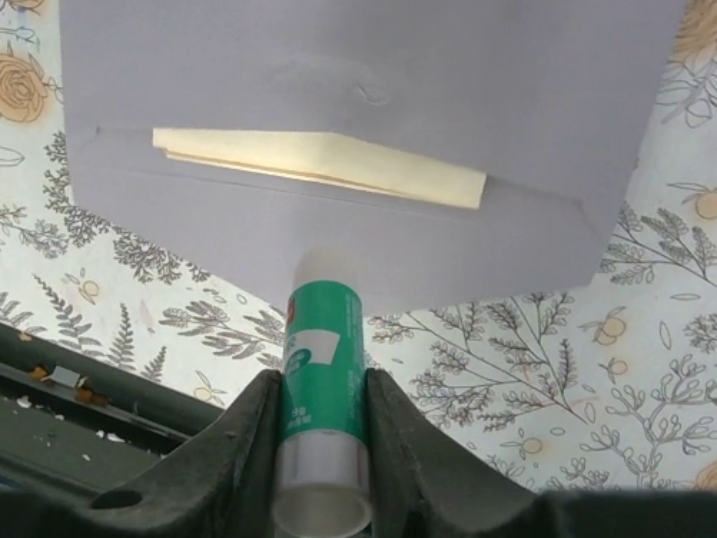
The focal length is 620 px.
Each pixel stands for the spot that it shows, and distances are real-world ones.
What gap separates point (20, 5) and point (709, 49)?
25.2cm

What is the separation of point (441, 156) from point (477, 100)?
24 millimetres

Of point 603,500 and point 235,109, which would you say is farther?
point 235,109

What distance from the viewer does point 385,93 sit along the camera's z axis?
236 mm

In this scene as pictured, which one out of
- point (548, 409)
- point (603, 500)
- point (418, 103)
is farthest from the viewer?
point (548, 409)

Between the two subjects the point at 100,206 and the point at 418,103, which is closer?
the point at 418,103

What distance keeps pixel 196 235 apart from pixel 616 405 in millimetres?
201

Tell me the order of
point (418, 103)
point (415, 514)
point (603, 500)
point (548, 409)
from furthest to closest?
1. point (548, 409)
2. point (418, 103)
3. point (415, 514)
4. point (603, 500)

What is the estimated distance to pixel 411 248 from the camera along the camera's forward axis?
0.260 meters

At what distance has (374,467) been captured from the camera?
115 millimetres

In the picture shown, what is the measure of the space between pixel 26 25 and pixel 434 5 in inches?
6.16

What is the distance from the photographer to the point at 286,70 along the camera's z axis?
0.236m

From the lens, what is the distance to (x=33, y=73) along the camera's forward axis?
0.805 ft

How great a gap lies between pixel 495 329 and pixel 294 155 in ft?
0.374

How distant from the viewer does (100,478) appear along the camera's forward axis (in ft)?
1.068

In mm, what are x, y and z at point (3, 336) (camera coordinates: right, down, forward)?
(-180, 34, 302)

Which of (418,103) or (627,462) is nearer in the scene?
(418,103)

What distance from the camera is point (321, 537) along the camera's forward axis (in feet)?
0.392

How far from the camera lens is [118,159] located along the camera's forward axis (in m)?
0.256

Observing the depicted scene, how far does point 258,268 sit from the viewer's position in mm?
270

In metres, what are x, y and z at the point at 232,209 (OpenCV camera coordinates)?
(-0.053, -0.025, 0.260)

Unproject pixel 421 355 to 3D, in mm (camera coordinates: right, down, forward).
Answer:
(28, 39, 280)

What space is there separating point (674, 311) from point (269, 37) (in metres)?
0.196
